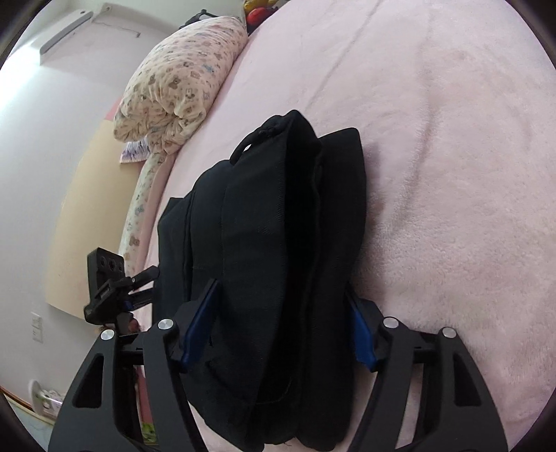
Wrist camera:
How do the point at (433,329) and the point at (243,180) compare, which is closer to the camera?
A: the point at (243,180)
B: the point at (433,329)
B
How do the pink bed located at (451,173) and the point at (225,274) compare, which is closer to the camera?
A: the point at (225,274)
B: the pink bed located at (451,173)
B
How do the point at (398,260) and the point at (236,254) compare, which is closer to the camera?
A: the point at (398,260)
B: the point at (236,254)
A
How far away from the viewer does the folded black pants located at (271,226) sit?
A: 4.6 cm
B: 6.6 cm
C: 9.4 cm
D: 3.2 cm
C
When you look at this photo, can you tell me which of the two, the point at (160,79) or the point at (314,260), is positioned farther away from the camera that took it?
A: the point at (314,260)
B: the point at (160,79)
B
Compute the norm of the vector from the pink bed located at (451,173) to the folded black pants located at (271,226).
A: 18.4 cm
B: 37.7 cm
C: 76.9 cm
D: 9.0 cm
D
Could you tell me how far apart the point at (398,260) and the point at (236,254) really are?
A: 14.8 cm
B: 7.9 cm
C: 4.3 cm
B
